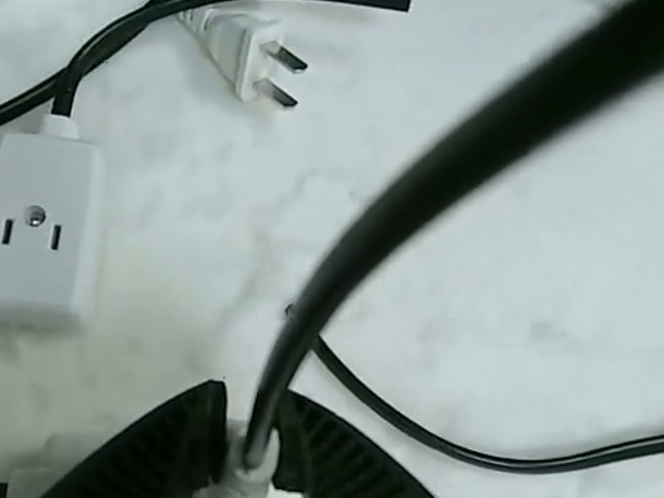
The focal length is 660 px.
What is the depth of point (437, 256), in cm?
20.4
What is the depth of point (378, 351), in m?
0.191
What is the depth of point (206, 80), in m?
0.217
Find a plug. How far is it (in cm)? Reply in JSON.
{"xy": [37, 247], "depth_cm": 16.8}
